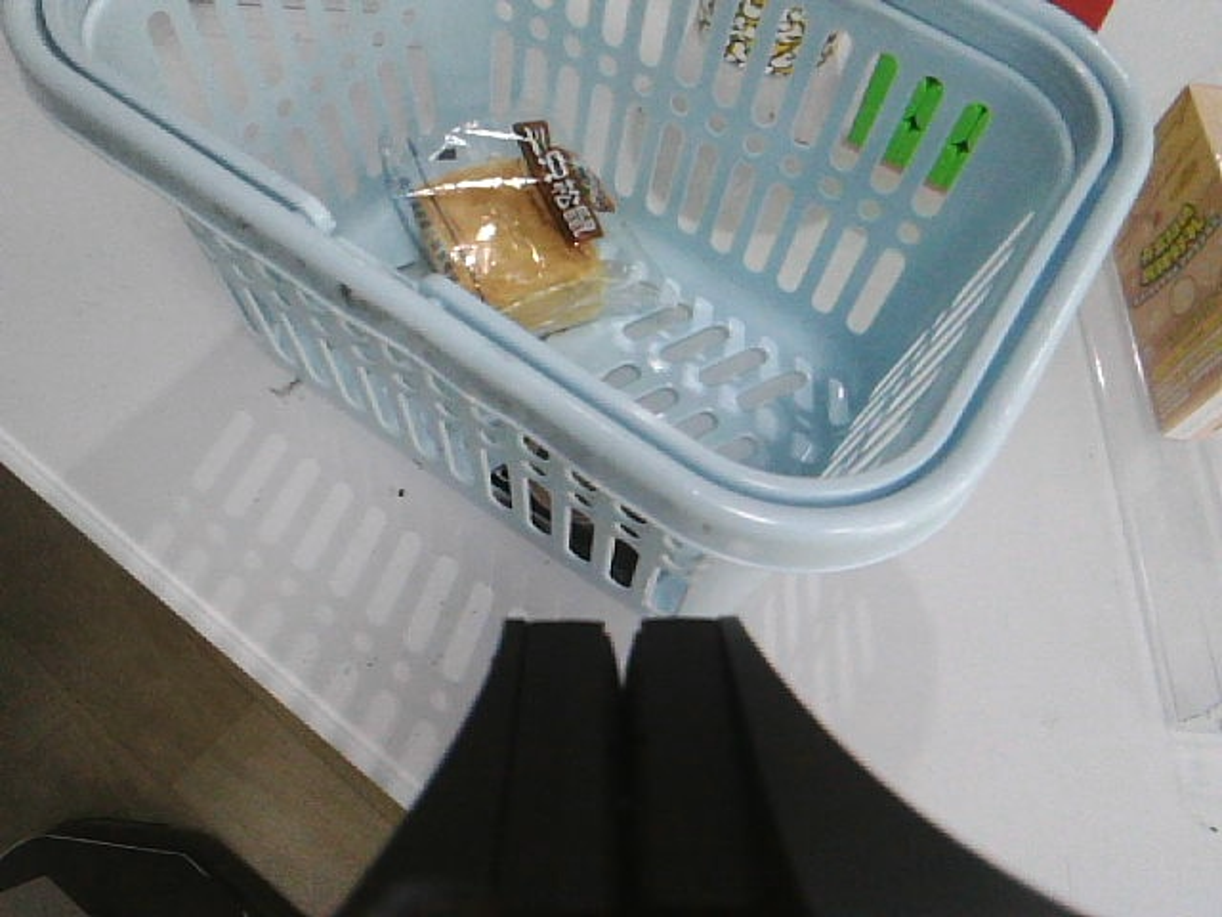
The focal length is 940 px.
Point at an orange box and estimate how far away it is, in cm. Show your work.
Position in the image: (1169, 247)
Opposite edges: (1168, 109), (1168, 436)
Span in the image = 436 - 109 = 327 px
Actual span ≈ 16.6 cm
Depth = focal length · actual span / span in the image = 940 · 16.6 / 327 = 47.7 cm
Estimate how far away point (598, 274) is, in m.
0.421
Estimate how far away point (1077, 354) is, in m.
0.484
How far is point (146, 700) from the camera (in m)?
1.111
